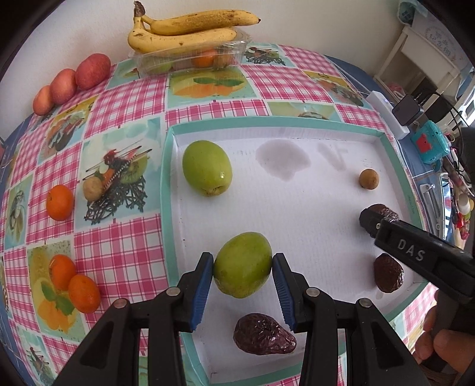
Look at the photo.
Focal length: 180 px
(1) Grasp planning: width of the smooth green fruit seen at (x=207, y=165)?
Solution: 1.5 inches
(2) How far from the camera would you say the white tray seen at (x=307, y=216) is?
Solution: 6.4 inches
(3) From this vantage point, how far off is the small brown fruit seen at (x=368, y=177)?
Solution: 6.6 inches
